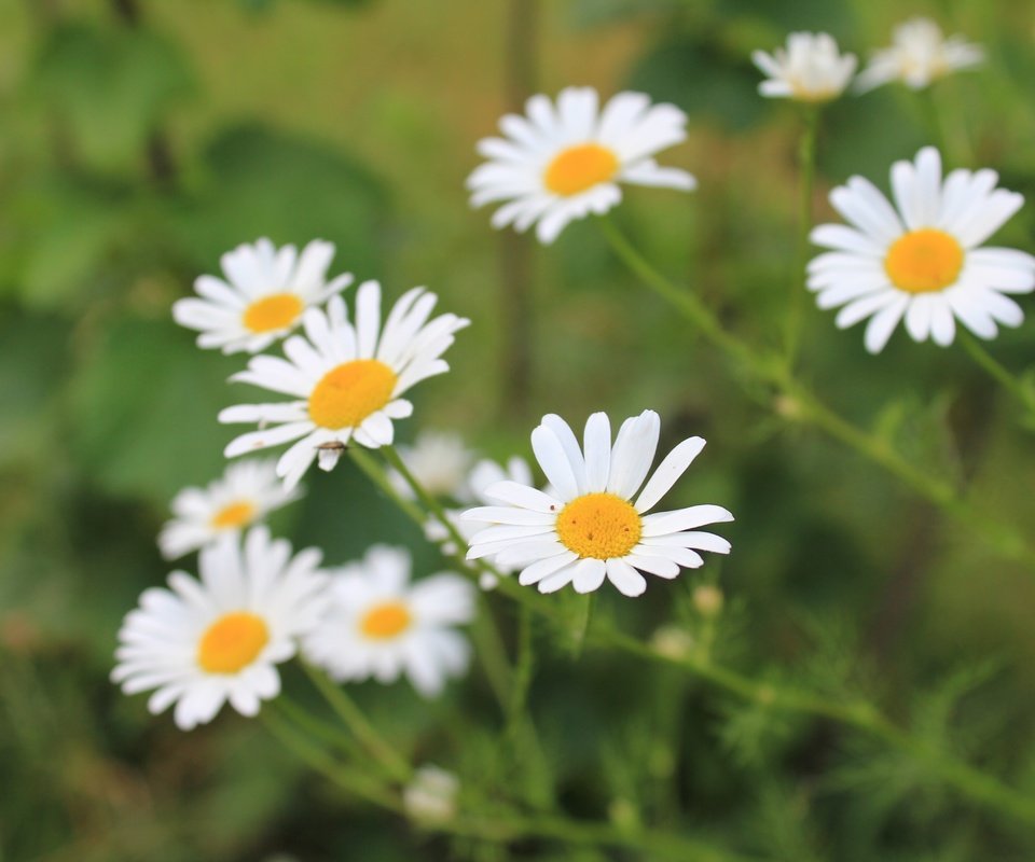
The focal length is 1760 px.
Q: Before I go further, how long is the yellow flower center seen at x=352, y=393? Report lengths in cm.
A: 1.4 centimeters
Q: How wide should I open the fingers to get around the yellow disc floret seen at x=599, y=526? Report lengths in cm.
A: 1.1 centimeters
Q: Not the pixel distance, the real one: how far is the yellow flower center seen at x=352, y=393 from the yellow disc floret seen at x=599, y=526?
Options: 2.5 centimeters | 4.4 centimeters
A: 4.4 centimeters
